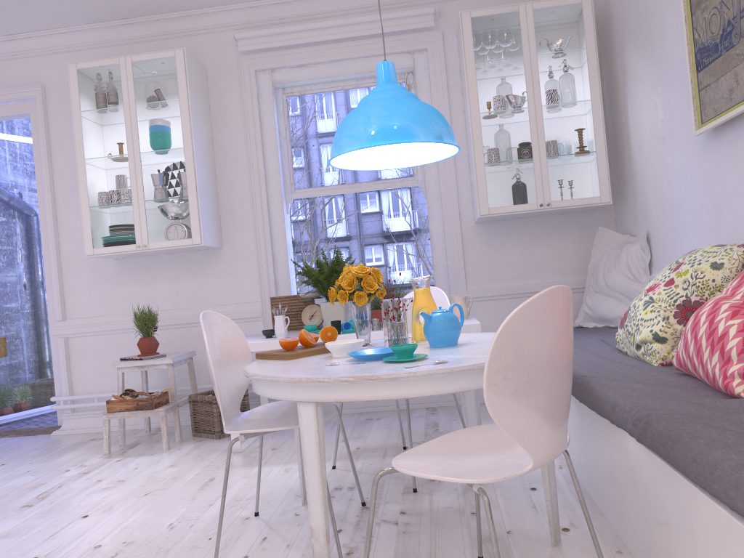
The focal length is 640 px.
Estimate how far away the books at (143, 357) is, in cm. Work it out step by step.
Endpoints: (120, 359), (166, 355)
True span ~ 30.5 cm
Span in pixels = sqrt((166 - 120)**2 + (359 - 355)**2) = 46 px
Distance from the camera = focal length * true span / span in pixels = 640 * 30.5 / 46 = 424.3 cm
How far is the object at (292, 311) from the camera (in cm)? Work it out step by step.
Endpoints: (270, 301), (313, 301)
True span ~ 28.4 cm
Span in pixels = 313 - 270 = 43 px
Distance from the camera = focal length * true span / span in pixels = 640 * 28.4 / 43 = 422.7 cm
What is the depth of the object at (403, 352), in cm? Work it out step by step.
Endpoints: (389, 347), (417, 344)
True span ~ 9.0 cm
Span in pixels = sqrt((417 - 389)**2 + (347 - 344)**2) = 28 px
Distance from the camera = focal length * true span / span in pixels = 640 * 9.0 / 28 = 205.7 cm
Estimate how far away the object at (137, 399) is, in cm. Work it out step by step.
Endpoints: (106, 401), (169, 397)
True span ~ 39.0 cm
Span in pixels = sqrt((169 - 106)**2 + (401 - 397)**2) = 63 px
Distance from the camera = focal length * true span / span in pixels = 640 * 39.0 / 63 = 396.2 cm
